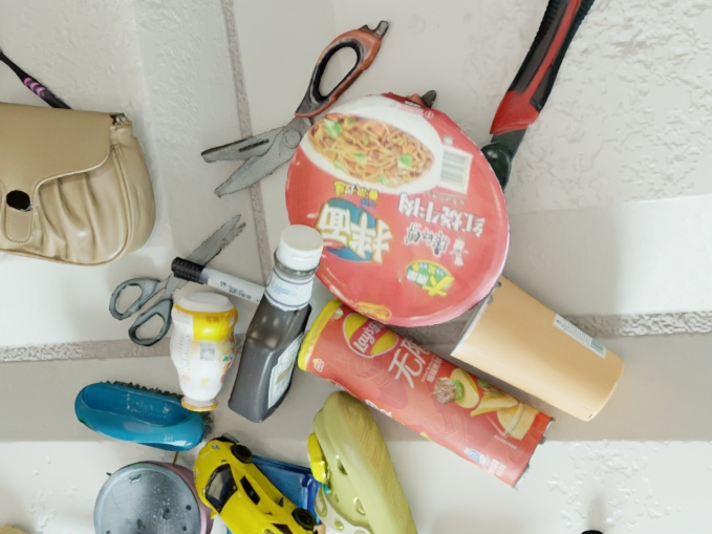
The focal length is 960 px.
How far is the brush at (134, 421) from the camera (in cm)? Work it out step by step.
Opposite edges: (74, 400), (210, 431)
Real size across the view: about 13.8 cm
Size in the image = sqrt((210 - 74)^2 + (431 - 400)^2) = 139 px
Depth = focal length * real size / size in the image = 960 * 13.8 / 139 = 95.3 cm
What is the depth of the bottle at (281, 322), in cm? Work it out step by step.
Opposite edges: (307, 226), (250, 421)
Real size across the view: about 17.6 cm
Size in the image = sqrt((307 - 250)^2 + (421 - 226)^2) = 203 px
Depth = focal length * real size / size in the image = 960 * 17.6 / 203 = 83.2 cm
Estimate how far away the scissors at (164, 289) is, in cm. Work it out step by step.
Opposite edges: (118, 319), (245, 221)
Real size across the view: about 15.5 cm
Size in the image = sqrt((245 - 118)^2 + (319 - 221)^2) = 160 px
Depth = focal length * real size / size in the image = 960 * 15.5 / 160 = 93.0 cm
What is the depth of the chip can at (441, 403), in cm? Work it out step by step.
Opposite edges: (308, 329), (533, 455)
Real size across the view: about 22.2 cm
Size in the image = sqrt((533 - 308)^2 + (455 - 329)^2) = 258 px
Depth = focal length * real size / size in the image = 960 * 22.2 / 258 = 82.6 cm
